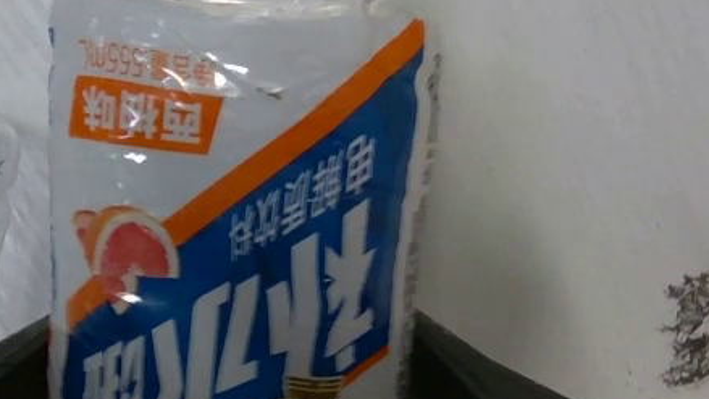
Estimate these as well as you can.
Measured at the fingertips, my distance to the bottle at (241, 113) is 2.9 inches.
